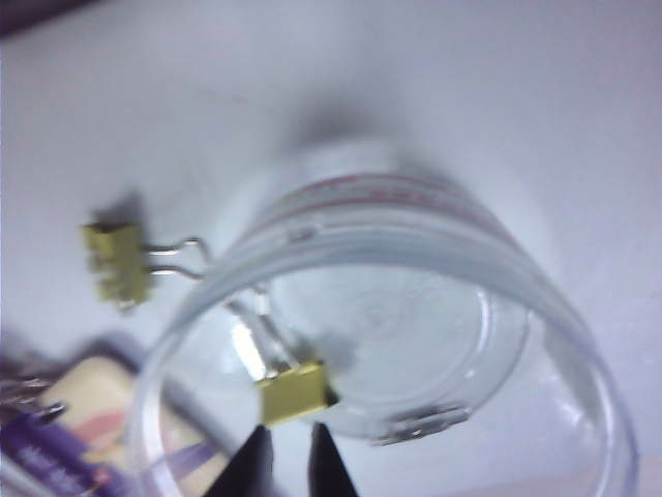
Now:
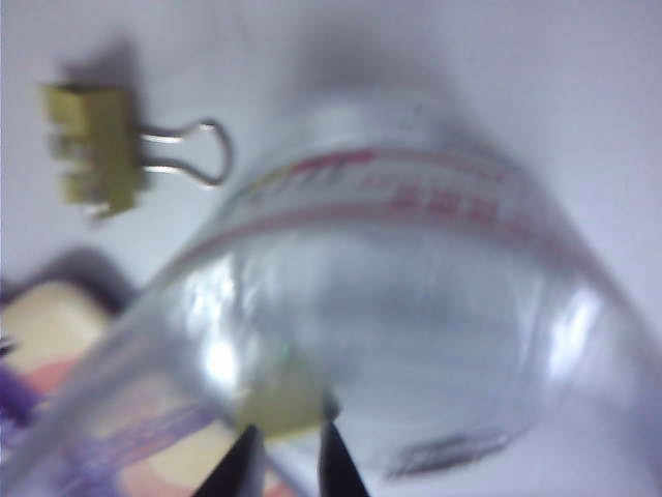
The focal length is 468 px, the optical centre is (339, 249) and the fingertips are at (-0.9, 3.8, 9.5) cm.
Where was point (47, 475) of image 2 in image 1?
out of view
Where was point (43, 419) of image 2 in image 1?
[88, 464]
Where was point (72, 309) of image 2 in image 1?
[107, 376]
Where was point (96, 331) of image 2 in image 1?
[124, 391]
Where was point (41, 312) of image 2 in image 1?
[83, 381]
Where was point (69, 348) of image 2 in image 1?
[105, 405]
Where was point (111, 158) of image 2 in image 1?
[130, 269]
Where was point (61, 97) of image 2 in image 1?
[95, 234]
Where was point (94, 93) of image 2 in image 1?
[117, 230]
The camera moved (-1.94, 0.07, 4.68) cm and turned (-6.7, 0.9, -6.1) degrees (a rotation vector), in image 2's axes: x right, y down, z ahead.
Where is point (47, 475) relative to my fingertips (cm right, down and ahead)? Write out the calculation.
Same point in image 1: out of view, so can't triangulate
Depth by eye ≈ 14.1 cm
Right of the camera = (x - centre x) × depth / focal length = (47 - 339) × 14.1 / 468 = -8.8 cm
Down from the camera = (y - centre y) × depth / focal length = (475 - 249) × 14.1 / 468 = 6.8 cm
From the fingertips = (right, down, depth) - fingertips = (-8.8, 6.8, 14.1) - (-0.9, 3.8, 9.5) = (-7.9, 3.0, 4.6) cm
Would the fingertips close on that exact spot? no
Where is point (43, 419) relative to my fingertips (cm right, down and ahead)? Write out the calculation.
Same point in image 1: (88, 464)
Lens distortion: small
Without the rotation = (88, 464) rotated by (6.7, -0.9, 6.1) degrees = (71, 376)
Disparity in y = 376 - 419 = -43 px
Pixels from centre = 376 - 249 = 127 px
Depth = (focal length × move down - pixels from centre × move ahead) / disparity = (468 × 0.07 - 127 × 4.68) / (-43) = (32.76 - 594.36) / (-43) = -561.6 / (-43) = 13.1 cm
Right of the camera = (x - centre x) × depth / focal length = (43 - 339) × 13.1 / 468 = -8.3 cm
Down from the camera = (y - centre y) × depth / focal length = (419 - 249) × 13.1 / 468 = 4.8 cm
From the fingertips = (right, down, depth) - fingertips = (-8.3, 4.8, 13.1) - (-0.9, 3.8, 9.5) = (-7.4, 1.0, 3.6) cm
Would the fingertips close on that exact spot? no
